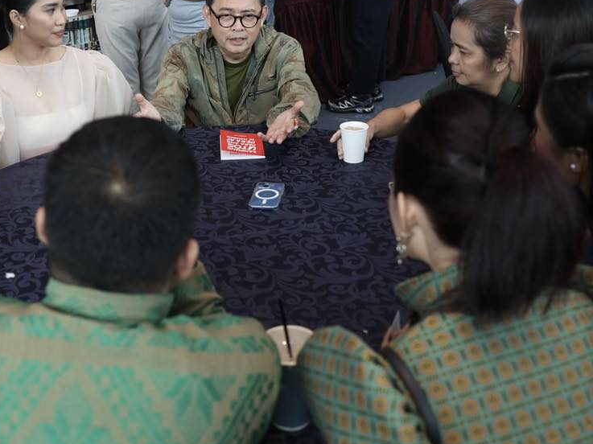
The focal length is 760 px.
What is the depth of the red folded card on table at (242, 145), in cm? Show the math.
Edges: (219, 145), (264, 145)
Real size ~ 13.1 cm
Size in the image = 264 - 219 = 45 px
Depth = focal length * real size / size in the image = 760 * 13.1 / 45 = 221.2 cm
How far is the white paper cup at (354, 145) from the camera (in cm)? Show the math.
Edges: (353, 121), (353, 164)
Real size ~ 11.9 cm
Size in the image = 164 - 121 = 43 px
Depth = focal length * real size / size in the image = 760 * 11.9 / 43 = 210.3 cm
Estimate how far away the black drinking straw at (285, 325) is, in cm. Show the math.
Edges: (280, 299), (290, 358)
Real size ~ 9.9 cm
Size in the image = sqrt((290 - 280)**2 + (358 - 299)**2) = 60 px
Depth = focal length * real size / size in the image = 760 * 9.9 / 60 = 125.4 cm
